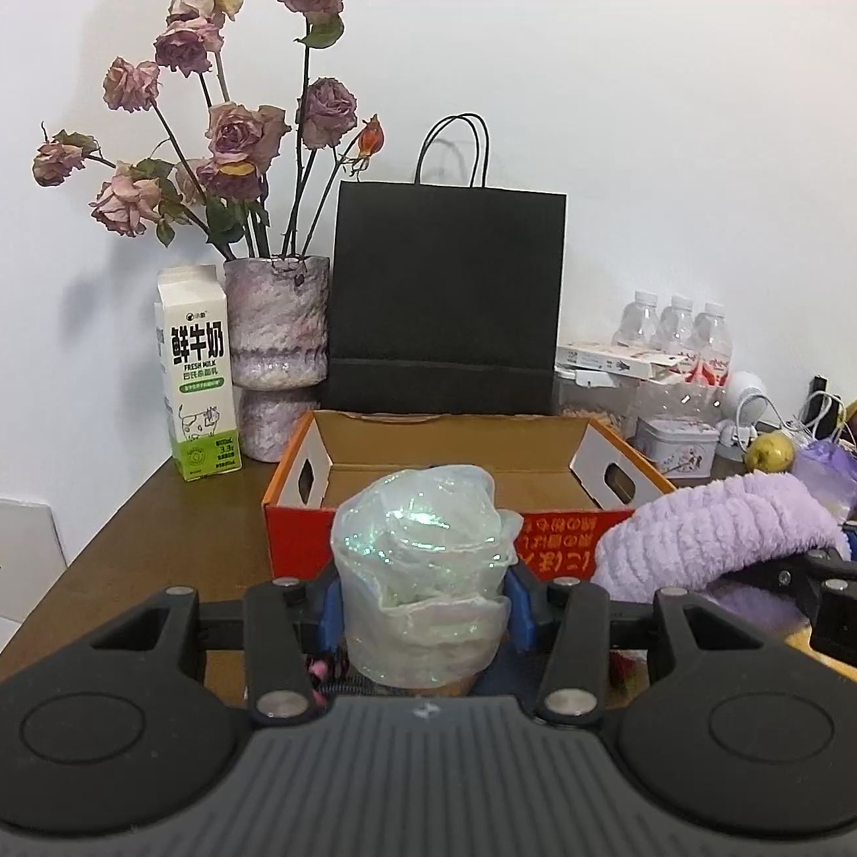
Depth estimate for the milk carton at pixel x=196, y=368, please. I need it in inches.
18.9 in
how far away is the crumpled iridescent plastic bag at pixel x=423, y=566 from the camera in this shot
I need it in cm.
11.1 cm
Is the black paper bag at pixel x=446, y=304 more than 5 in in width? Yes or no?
yes
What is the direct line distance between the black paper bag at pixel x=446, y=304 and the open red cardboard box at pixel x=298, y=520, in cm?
30.4 cm
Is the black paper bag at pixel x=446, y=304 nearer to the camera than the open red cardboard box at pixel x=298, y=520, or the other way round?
the open red cardboard box
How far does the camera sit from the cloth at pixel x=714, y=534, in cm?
14.3 cm
